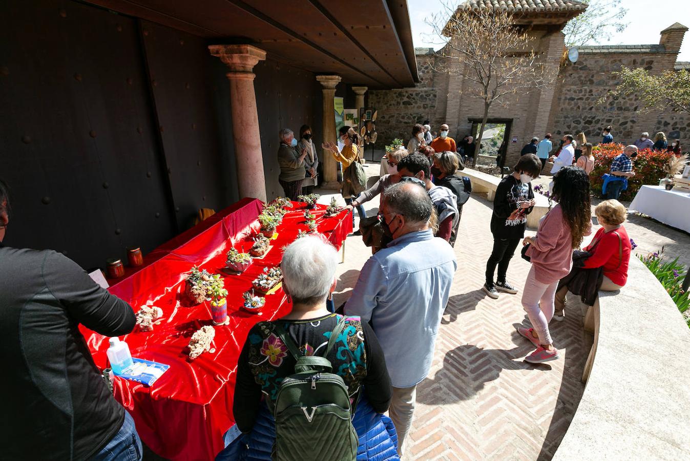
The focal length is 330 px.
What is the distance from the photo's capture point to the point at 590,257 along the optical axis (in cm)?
356

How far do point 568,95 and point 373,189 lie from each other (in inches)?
601

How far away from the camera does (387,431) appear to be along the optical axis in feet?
5.33

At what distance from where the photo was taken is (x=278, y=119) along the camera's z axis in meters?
7.86

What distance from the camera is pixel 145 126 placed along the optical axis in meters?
3.97

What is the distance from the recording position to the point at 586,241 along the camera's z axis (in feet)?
18.0

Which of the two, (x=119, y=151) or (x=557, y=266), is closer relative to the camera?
(x=557, y=266)

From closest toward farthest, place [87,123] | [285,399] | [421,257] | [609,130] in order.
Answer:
1. [285,399]
2. [421,257]
3. [87,123]
4. [609,130]

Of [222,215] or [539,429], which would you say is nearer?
[539,429]

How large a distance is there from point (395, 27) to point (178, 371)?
4761 mm

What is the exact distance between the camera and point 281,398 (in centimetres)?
118

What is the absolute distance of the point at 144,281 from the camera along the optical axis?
9.80ft

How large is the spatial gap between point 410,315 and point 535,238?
2061 millimetres

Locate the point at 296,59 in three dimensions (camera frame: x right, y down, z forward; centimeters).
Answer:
(-104, -370, 705)

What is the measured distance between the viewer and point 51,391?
1304mm

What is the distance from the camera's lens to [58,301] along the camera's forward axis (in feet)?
4.17

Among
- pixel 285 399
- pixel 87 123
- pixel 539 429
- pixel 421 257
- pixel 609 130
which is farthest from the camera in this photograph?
pixel 609 130

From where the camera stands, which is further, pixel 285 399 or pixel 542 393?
pixel 542 393

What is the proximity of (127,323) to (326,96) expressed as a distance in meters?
9.64

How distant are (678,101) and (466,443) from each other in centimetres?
1440

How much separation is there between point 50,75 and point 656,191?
1109 centimetres

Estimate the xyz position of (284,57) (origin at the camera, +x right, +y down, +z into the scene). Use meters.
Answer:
(-1.27, -3.63, 6.87)

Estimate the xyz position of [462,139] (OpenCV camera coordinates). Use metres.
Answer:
(5.64, -4.38, 15.65)
